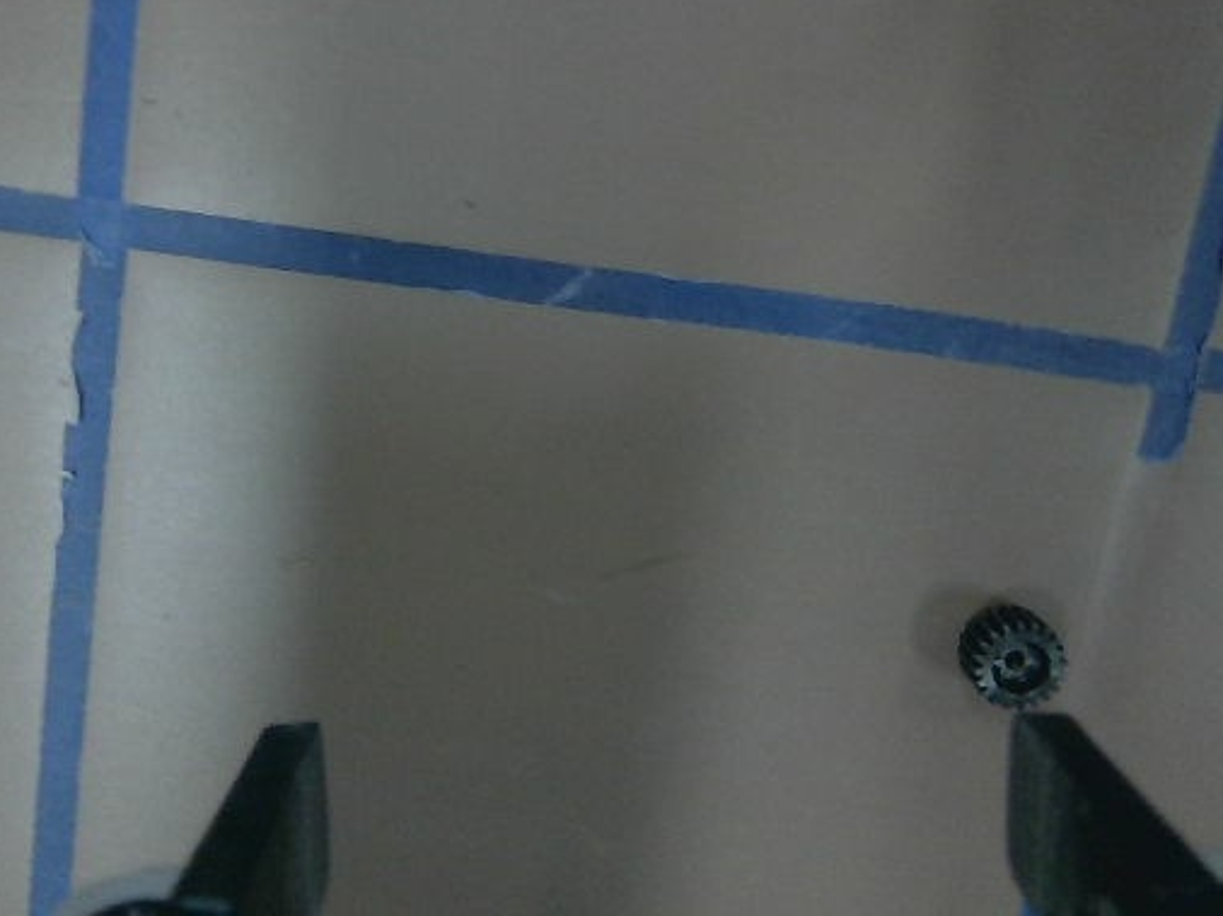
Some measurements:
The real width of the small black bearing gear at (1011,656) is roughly 0.025 m.
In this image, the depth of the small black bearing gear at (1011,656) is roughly 0.261 m.
